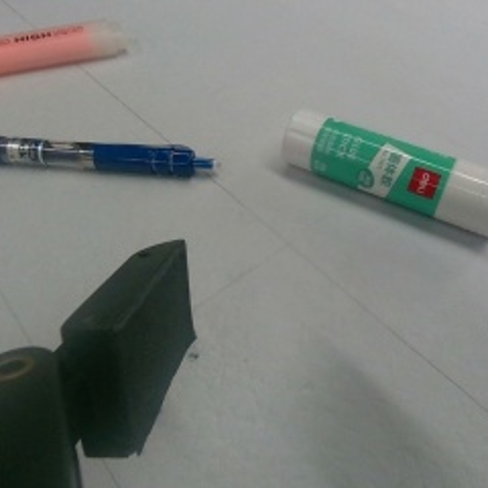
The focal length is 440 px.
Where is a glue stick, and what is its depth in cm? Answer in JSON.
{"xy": [444, 188], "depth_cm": 17.2}
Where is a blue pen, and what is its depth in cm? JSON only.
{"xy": [169, 159], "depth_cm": 19.4}
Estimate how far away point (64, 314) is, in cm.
15.2
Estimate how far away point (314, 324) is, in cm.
15.4
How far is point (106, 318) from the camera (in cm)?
6.9
